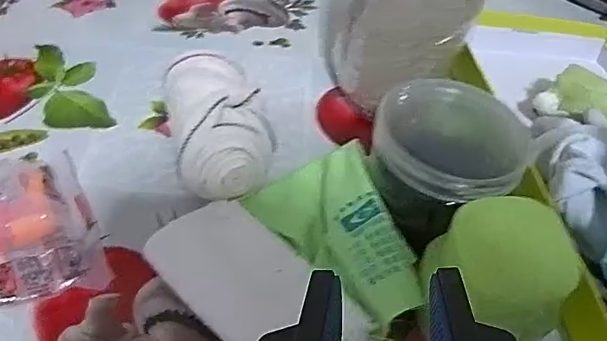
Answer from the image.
> Is the white cloth at <219, 125> too wide for the jaws at an opening of 3 in? Answer yes or no.
no
> To get the white cloth at <219, 125> onto the white towel at <239, 278>, is the required image direction down or up?
down
